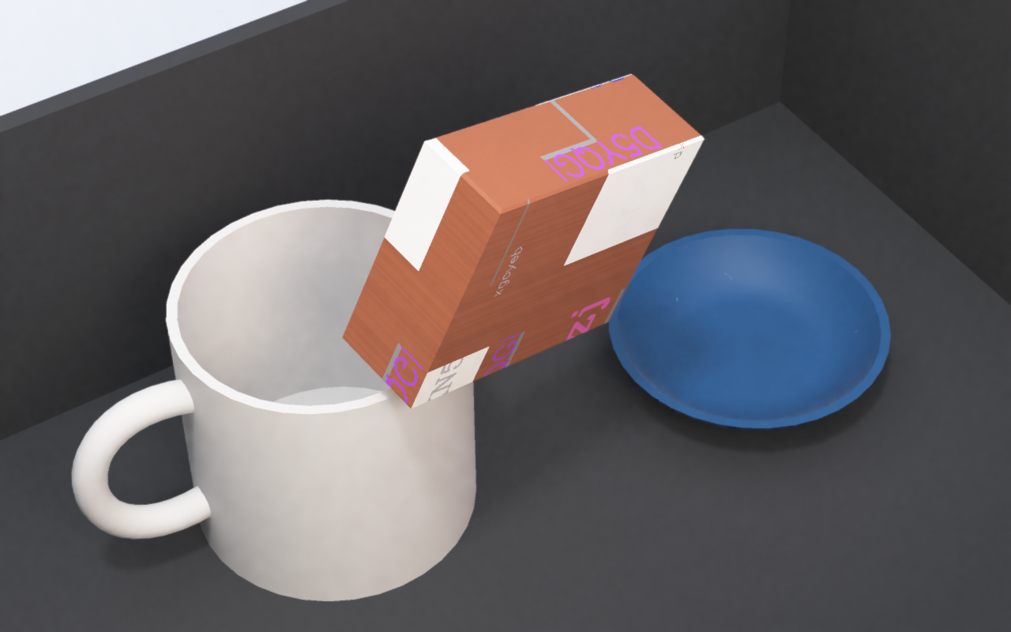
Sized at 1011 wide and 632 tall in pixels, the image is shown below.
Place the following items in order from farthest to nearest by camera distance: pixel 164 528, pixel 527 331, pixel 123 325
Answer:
pixel 123 325 > pixel 164 528 > pixel 527 331

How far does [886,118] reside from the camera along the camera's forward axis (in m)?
0.77

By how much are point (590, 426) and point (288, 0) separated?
253 mm

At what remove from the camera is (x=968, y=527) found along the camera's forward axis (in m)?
0.68

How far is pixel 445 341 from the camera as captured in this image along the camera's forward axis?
0.58 metres

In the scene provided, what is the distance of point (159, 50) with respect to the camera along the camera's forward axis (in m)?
0.85

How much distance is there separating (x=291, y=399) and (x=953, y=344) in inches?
8.50

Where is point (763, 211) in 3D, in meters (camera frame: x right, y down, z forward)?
(0.090, -0.036, 0.781)

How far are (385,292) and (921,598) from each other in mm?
193

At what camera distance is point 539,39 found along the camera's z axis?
2.402 feet

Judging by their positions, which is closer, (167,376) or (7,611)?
(7,611)

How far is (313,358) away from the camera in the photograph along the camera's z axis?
2.321 feet

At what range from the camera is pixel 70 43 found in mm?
856

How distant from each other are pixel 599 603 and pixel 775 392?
0.10 metres

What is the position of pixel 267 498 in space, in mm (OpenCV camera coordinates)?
(-67, 51, 633)

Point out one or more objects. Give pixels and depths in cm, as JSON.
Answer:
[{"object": "bowl", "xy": [750, 329], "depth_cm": 73.4}, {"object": "box", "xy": [518, 235], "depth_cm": 56.5}]

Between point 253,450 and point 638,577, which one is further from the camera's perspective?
point 638,577

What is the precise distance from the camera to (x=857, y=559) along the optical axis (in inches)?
26.44
